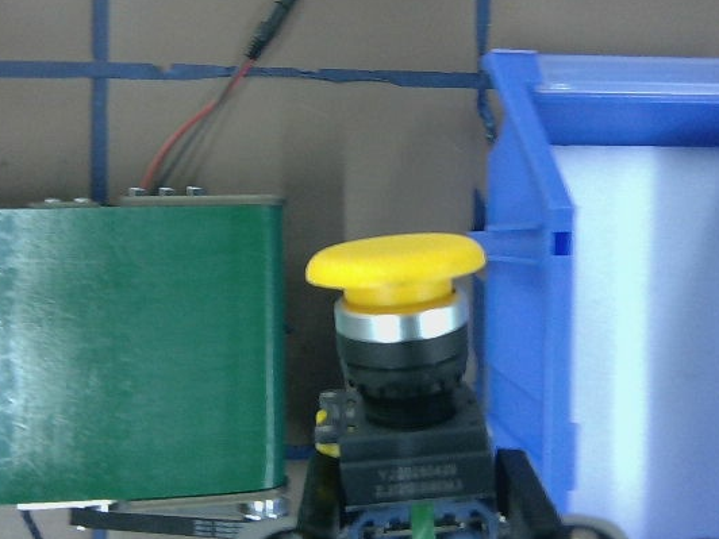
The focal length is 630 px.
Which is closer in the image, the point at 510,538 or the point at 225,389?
the point at 510,538

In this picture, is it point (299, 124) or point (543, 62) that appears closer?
point (543, 62)

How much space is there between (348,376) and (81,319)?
210 millimetres

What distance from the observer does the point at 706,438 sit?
0.386 metres

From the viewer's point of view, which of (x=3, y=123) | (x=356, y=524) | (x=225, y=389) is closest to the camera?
(x=356, y=524)

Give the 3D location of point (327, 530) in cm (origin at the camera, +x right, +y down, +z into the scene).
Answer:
(-0.6, 4.9, 12.0)

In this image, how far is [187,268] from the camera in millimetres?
310

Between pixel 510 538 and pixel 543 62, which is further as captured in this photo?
pixel 543 62

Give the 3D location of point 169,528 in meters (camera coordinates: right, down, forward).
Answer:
(-0.118, 0.161, 0.394)

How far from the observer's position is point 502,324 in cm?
33.4

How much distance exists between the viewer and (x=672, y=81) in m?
0.331

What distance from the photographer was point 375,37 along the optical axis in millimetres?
388

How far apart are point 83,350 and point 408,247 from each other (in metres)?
0.228

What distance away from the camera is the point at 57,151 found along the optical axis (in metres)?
0.376

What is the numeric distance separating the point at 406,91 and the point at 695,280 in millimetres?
213

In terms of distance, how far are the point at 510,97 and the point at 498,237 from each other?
0.241ft

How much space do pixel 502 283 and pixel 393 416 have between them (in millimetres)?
210

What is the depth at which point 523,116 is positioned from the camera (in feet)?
1.000

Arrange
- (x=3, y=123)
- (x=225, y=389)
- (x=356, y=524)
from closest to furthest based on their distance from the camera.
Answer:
(x=356, y=524)
(x=225, y=389)
(x=3, y=123)

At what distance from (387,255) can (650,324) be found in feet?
0.998

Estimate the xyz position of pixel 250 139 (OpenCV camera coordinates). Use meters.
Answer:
(-0.067, -0.080, 0.387)

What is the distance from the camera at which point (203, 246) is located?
1.017 feet

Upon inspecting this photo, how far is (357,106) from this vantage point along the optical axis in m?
0.391
